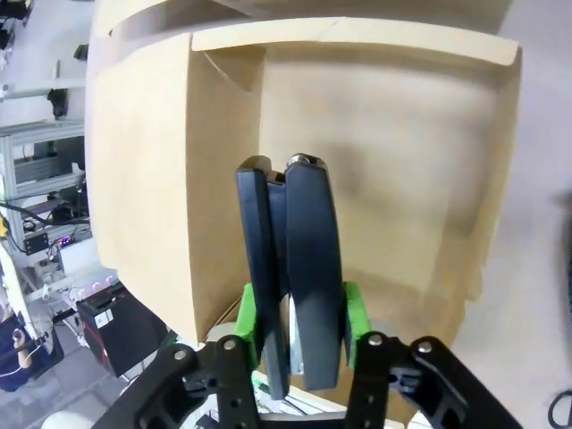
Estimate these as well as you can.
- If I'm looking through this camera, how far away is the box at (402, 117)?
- around 0.208 meters
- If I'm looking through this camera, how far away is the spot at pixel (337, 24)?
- around 0.131 meters
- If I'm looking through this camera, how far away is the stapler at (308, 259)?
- around 0.125 meters
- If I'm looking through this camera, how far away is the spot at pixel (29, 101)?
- around 2.006 meters
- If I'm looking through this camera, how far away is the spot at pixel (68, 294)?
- around 1.616 meters
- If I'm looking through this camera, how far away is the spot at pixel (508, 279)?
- around 0.199 meters
